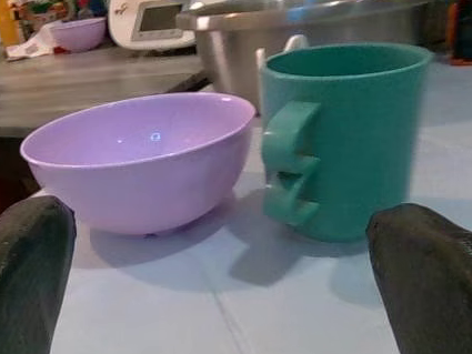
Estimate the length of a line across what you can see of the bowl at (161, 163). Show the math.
Physical size ≈ 11.5 cm
Opposite edges: (37, 181), (246, 151)
Size in pixels = √((246 - 37)² + (181 - 151)²) = 211 px
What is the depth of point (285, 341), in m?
0.187
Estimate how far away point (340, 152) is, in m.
0.202
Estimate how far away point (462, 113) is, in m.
0.394
